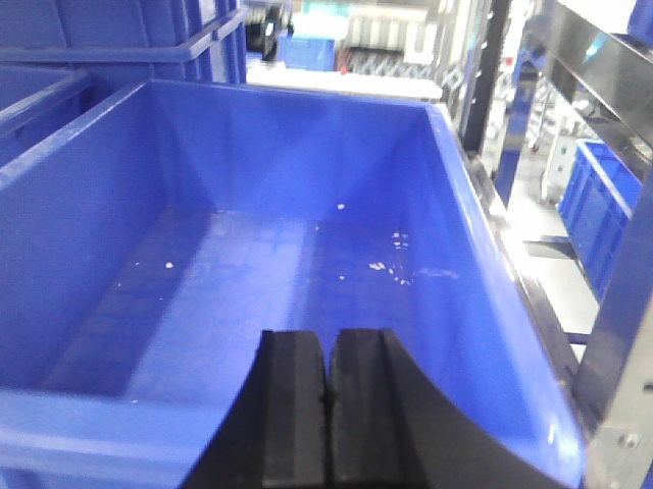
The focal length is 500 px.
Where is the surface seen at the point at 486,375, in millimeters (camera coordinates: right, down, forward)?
(87, 83, 280)

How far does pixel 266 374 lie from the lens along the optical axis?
9.6 centimetres

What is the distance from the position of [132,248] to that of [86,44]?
24.7 cm

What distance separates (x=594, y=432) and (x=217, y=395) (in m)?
0.288

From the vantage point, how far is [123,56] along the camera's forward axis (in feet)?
1.931

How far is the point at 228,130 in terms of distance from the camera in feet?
1.994

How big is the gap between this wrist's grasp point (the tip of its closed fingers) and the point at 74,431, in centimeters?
13.4

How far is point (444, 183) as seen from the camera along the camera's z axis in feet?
1.417

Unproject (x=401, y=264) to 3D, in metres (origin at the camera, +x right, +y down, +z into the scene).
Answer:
(0.086, 0.045, 0.589)

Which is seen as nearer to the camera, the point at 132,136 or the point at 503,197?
the point at 132,136

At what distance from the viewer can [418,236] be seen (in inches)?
21.26

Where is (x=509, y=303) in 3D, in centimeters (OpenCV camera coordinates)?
(10.1, 4.3, 28.3)

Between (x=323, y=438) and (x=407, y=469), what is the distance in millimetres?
14

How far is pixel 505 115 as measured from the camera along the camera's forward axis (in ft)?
3.081

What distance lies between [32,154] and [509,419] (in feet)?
1.234

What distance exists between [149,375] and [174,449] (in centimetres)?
25.4

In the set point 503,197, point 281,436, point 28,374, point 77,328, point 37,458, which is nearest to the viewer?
point 281,436

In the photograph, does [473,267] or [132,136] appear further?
[132,136]

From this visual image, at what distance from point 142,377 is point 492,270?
29.6cm

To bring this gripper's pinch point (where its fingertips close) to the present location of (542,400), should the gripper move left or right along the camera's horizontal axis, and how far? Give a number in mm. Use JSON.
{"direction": "right", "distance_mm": 94}

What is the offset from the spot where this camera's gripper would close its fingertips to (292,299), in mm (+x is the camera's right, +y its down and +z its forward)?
(-37, 46, 404)

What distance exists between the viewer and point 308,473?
0.229 ft

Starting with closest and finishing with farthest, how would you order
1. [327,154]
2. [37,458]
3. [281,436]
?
[281,436] → [37,458] → [327,154]

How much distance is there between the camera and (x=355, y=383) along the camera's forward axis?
96mm

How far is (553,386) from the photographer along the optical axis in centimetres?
23.3

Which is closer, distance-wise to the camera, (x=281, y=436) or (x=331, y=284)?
(x=281, y=436)

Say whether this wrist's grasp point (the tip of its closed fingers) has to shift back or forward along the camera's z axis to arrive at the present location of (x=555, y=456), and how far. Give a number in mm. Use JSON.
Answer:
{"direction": "forward", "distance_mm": 81}
